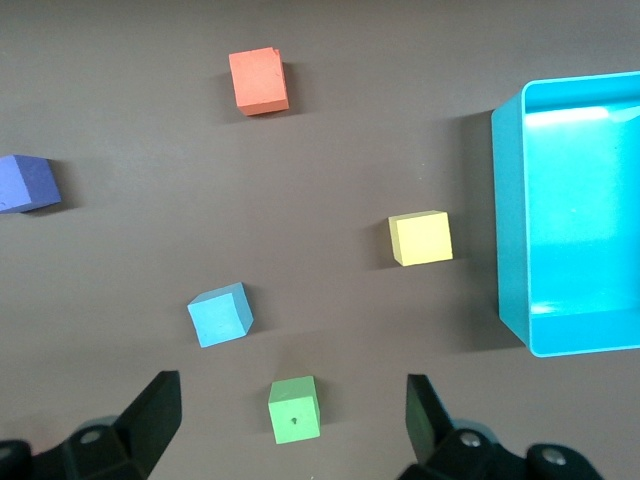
(1) In the image, going from the small matte sky-blue foam cube at (221, 314) to the block at (256, 69), is the direction up or down?
Solution: up
(2) Say left or right: where is the gripper relative to the block at (256, 69) in the picture?
Solution: right
(3) is the claw on the left of the small matte sky-blue foam cube at (221, 314)? Write 1 for yes and 0 for no.
Solution: 0
